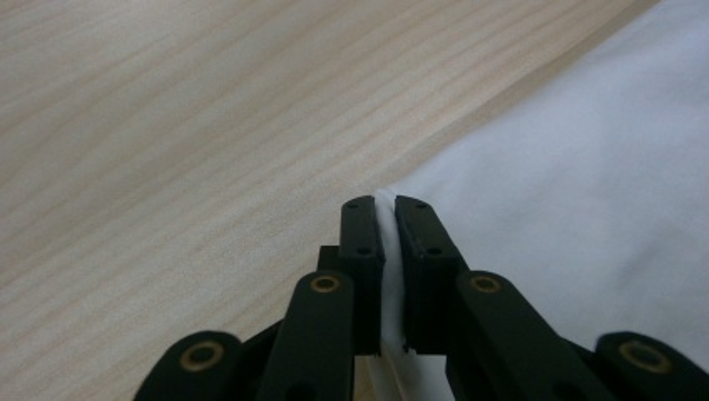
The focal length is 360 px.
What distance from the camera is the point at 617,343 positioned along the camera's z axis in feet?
0.182

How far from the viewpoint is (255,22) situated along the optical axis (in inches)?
5.65

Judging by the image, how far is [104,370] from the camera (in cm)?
10.9

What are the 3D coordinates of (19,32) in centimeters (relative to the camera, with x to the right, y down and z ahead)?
(-12.4, -6.2, 13.4)

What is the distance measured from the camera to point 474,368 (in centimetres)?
6.3

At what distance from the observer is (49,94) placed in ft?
0.423

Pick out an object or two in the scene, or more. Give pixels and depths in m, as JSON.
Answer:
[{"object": "cloth", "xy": [586, 201], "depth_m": 0.116}]

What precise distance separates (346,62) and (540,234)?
0.307 feet

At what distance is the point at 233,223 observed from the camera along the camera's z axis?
123 mm

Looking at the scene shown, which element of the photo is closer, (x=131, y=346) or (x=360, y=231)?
(x=360, y=231)

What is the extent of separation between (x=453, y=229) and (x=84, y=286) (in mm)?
117

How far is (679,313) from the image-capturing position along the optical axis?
0.343ft

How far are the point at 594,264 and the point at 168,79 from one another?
158mm

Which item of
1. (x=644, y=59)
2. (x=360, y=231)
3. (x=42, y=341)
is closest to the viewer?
(x=360, y=231)

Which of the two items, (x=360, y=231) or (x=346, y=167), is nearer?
(x=360, y=231)

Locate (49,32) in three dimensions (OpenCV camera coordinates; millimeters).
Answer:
(-114, -63, 135)

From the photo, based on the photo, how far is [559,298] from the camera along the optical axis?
0.340 ft
